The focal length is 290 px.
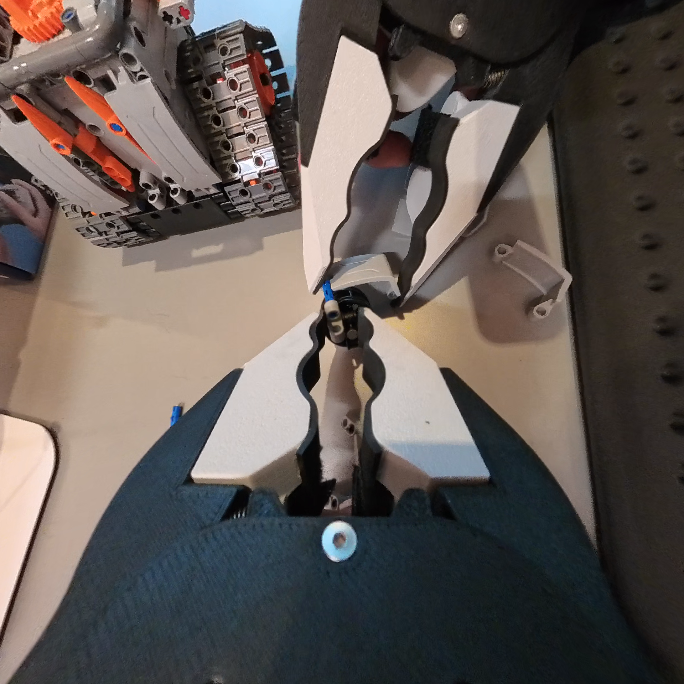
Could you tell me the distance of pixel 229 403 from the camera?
8.1cm

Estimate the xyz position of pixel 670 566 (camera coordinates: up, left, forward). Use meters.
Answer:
(-0.094, -0.137, 0.120)

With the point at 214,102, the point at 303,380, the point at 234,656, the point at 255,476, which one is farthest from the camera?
the point at 214,102

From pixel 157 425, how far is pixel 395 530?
0.20 metres

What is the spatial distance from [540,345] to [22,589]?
368 millimetres

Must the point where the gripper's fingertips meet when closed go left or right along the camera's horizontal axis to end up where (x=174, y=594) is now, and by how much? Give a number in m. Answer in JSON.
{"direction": "left", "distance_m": 0.025}

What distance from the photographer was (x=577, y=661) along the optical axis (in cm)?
3.8

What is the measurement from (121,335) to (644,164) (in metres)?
0.35

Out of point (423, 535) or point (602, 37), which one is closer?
point (423, 535)

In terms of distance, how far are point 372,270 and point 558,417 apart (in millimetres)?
128

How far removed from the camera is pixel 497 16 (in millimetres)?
94

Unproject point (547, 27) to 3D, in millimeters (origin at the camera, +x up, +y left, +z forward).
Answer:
(106, -69, 96)

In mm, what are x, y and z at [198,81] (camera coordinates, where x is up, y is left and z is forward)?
(141, 77, 155)

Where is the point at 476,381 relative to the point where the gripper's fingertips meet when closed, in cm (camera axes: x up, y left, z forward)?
(-3.8, -7.8, 1.5)

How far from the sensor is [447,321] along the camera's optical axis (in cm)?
17.6

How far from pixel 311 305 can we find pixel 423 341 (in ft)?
0.25

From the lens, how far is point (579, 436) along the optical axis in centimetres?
15.2

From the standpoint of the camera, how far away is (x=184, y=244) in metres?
0.23

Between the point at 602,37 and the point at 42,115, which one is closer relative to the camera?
the point at 42,115

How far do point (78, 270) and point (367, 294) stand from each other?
0.803 ft

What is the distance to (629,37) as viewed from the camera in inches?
6.56

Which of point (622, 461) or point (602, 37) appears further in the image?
point (602, 37)

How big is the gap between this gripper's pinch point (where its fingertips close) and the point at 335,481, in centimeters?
10.0

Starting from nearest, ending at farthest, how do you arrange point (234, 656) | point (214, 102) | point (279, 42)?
point (234, 656) < point (214, 102) < point (279, 42)

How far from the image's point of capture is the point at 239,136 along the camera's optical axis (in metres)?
0.17

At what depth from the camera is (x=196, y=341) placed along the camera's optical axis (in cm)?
20.6

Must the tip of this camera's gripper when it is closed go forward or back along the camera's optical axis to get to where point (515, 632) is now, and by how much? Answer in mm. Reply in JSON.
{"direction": "back", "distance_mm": 112}
